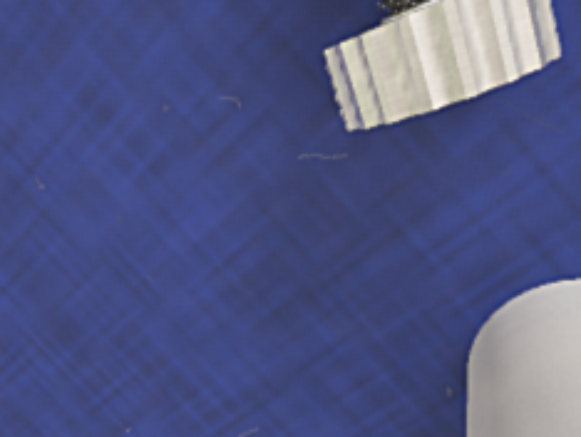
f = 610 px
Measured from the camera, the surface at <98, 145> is 19.5 centimeters away.
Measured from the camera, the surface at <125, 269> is 20.6 centimeters away.
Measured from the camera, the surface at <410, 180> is 18.6 centimeters away.
